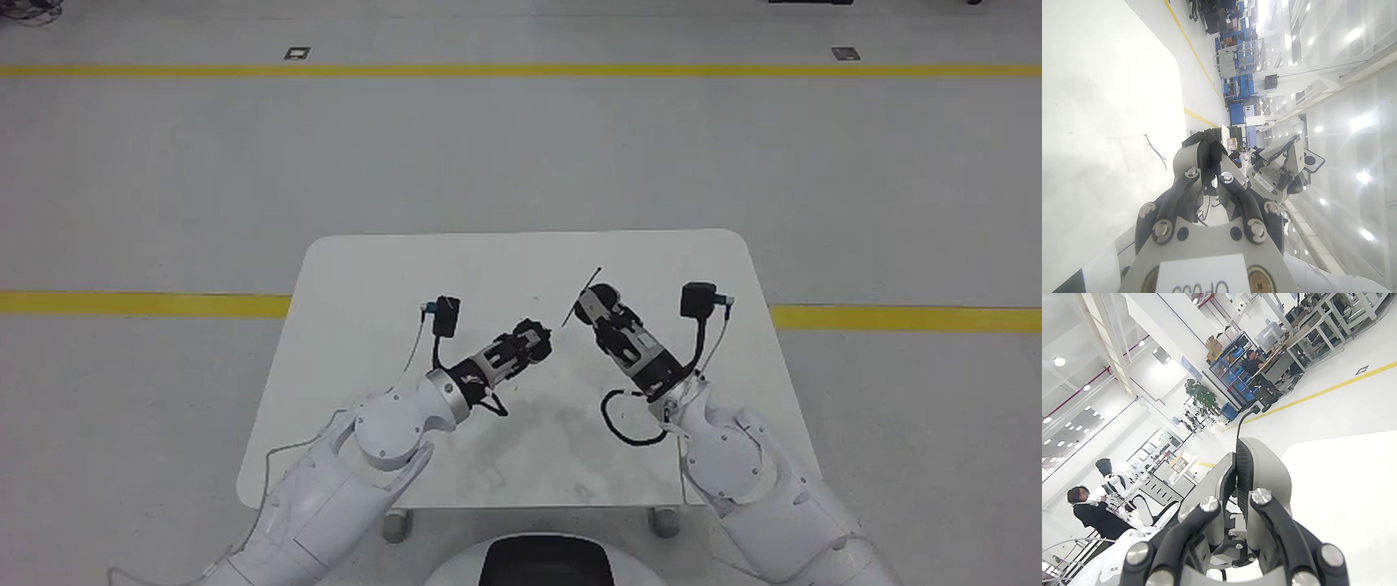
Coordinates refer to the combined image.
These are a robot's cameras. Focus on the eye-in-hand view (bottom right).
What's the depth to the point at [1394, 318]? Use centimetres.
The estimated depth of the point at [1394, 318] from the camera is 248.1 cm.
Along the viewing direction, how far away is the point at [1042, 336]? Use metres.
Relative to the camera, the point at [1042, 336] sits at a depth of 4.995 m.
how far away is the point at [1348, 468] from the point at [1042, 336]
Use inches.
The point at [1042, 336] and the point at [1348, 468] are 265.4 in apart.
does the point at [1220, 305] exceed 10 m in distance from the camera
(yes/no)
no
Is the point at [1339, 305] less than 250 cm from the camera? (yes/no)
no
